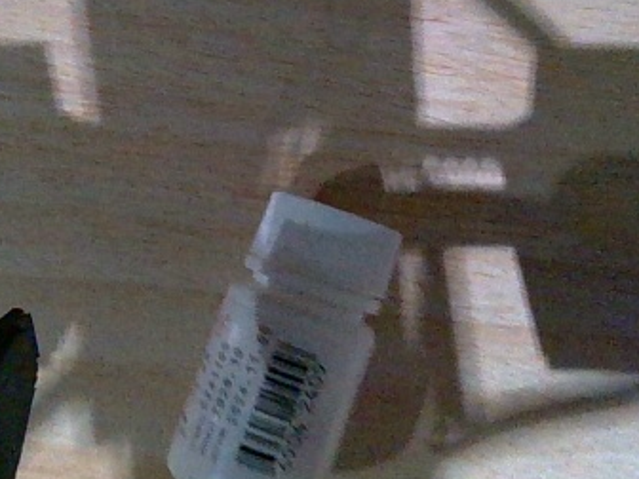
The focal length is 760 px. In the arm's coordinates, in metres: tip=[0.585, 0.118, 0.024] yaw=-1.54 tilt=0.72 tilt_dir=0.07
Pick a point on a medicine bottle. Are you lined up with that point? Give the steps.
Medicine bottle: at (284, 371)
Going straight down, the gripper lands at: (329, 336)
Gap right in the picture: about -0.007 m
Gap up in the picture: about -0.005 m
Picture right, in the arm's axes = (cos(yaw), sin(yaw)) = (cos(-1.54), sin(-1.54)) = (0.031, -1.000)
Picture up, in the arm's axes = (-sin(yaw), cos(yaw)) = (1.000, 0.031)
Move = gap right * picture right + gap up * picture up = -0.007 * (0.031, -1.000) + (-0.005) * (1.000, 0.031) = (-0.005, 0.007) m
New position = tip + move = (0.585, 0.118) + (-0.005, 0.007) = (0.580, 0.125) m
Length of the move = sqrt((-0.005)^2 + 0.007^2) = 0.009 m
Lined up (within 0.02 m)? 0.009 < 0.02, so yes
